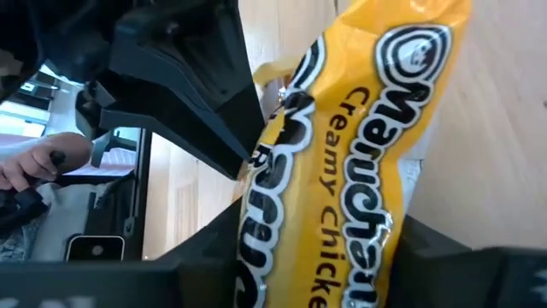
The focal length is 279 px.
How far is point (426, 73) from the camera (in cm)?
6.7
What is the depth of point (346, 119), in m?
0.069
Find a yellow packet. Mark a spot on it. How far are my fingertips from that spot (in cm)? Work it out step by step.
Where the fingertips would meet: at (299, 201), depth ~ 10.9 cm
Yellow packet: at (342, 171), depth ~ 6.8 cm
Forward = object depth - fingertip depth = 6.8 - 10.9 = -4.1 cm
Right of the fingertips ~ 0.7 cm
Down from the fingertips ~ -1.4 cm
Total distance = sqrt(forward**2 + right**2 + down**2) = sqrt((-4.1)**2 + 0.7**2 + (-1.4)**2) = 4.4 cm
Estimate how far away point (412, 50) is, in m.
0.066
